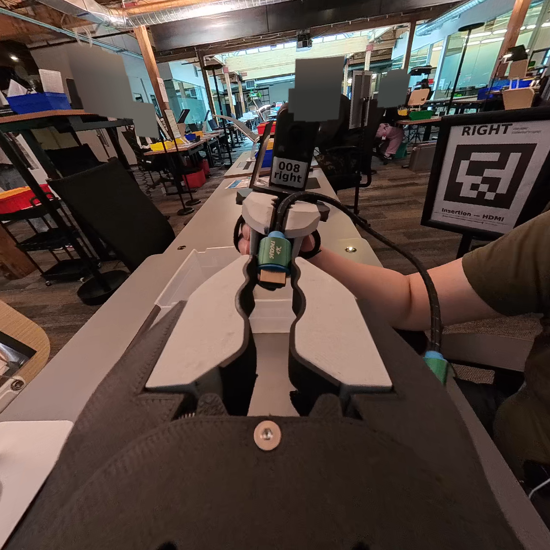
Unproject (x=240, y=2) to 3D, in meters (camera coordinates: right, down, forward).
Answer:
(-0.608, -4.754, 4.029)

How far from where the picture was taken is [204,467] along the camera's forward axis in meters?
0.045

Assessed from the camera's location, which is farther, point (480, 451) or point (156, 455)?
point (480, 451)

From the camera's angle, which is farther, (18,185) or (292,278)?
(18,185)

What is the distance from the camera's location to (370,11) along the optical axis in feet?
14.636

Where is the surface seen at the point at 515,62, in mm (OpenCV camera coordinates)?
(3683, -3257, 3534)

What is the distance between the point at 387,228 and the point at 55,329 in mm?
2887

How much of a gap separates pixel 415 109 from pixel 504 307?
5476mm

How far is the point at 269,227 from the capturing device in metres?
0.151

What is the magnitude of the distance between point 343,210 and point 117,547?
0.979ft

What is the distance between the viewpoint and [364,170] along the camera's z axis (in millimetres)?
2011

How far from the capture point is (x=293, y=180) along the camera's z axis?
270 millimetres

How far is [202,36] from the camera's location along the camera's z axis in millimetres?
4600

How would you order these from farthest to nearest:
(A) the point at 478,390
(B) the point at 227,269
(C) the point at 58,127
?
(C) the point at 58,127, (A) the point at 478,390, (B) the point at 227,269

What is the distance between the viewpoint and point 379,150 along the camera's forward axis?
4286 millimetres

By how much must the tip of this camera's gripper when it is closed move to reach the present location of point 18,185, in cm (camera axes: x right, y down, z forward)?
(-237.6, -81.8, 199.6)

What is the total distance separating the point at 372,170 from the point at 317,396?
4.683 meters

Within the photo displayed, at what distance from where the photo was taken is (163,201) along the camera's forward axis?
12.708 ft

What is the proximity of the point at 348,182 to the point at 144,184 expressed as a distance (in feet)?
13.636

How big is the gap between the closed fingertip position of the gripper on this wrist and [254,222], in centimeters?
3.7

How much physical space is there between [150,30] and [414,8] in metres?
5.156

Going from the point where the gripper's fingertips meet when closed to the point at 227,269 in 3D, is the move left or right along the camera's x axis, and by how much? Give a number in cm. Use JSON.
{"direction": "left", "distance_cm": 2.3}

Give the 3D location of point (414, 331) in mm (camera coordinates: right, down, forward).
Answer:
(256, 104, 422)

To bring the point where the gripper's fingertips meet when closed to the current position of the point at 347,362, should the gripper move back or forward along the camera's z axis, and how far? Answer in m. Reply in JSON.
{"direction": "back", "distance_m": 0.074}

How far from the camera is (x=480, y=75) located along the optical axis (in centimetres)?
478.9

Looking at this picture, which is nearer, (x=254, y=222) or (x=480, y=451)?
(x=254, y=222)

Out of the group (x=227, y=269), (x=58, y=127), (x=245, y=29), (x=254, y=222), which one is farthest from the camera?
(x=245, y=29)
